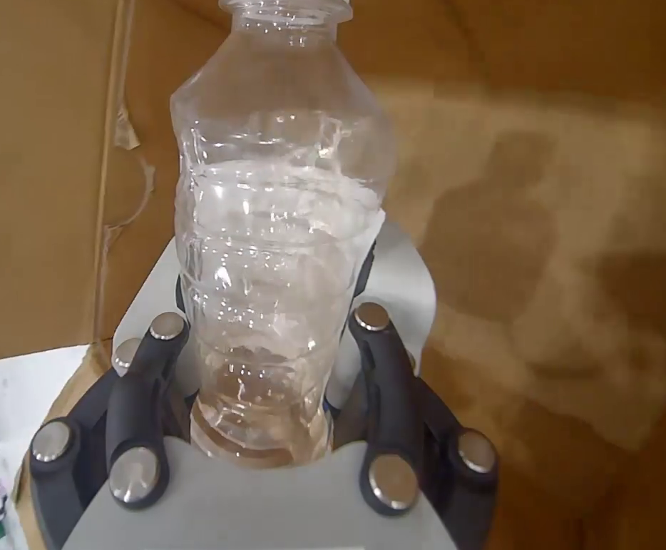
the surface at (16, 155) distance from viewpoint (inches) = 5.7
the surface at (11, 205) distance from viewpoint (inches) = 6.0
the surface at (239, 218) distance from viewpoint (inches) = 3.0
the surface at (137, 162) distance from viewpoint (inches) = 7.6
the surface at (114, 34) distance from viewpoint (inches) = 6.1
